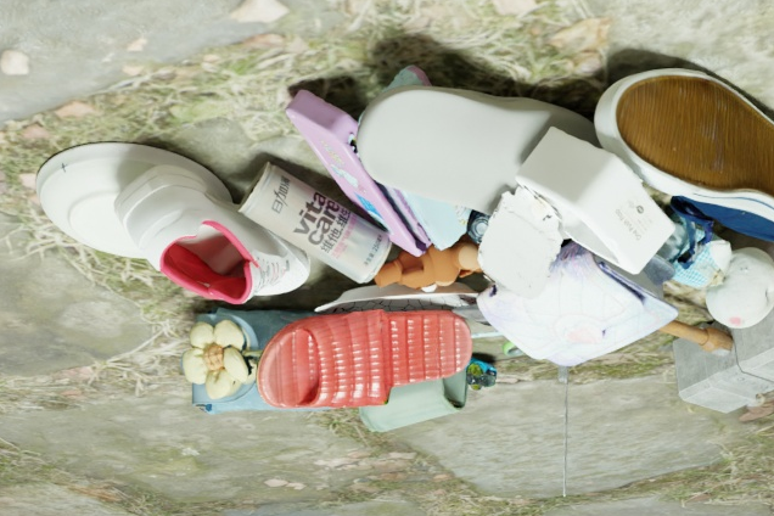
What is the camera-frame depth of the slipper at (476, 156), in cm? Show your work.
Edges: (365, 110), (595, 143)
Actual size across the line of sight ≈ 19.5 cm
Apparent size = √((595 - 365)² + (143 - 110)²) = 232 px
Focal length ≈ 1120 px
Depth = focal length · actual size / apparent size = 1120 · 19.5 / 232 = 94.1 cm
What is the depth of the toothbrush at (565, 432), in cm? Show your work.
Edges: (564, 366), (564, 497)
Actual size across the line of sight ≈ 15.7 cm
Apparent size = 497 - 366 = 131 px
Depth = focal length · actual size / apparent size = 1120 · 15.7 / 131 = 134.2 cm
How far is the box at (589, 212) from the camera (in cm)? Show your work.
Edges: (615, 154), (511, 292)
Actual size across the line of sight ≈ 13.8 cm
Apparent size = √((615 - 511)² + (292 - 154)²) = 173 px
Depth = focal length · actual size / apparent size = 1120 · 13.8 / 173 = 89.3 cm
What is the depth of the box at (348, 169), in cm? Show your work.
Edges: (399, 71), (454, 244)
Actual size across the line of sight ≈ 16.0 cm
Apparent size = √((454 - 399)² + (244 - 71)²) = 182 px
Depth = focal length · actual size / apparent size = 1120 · 16.0 / 182 = 98.5 cm
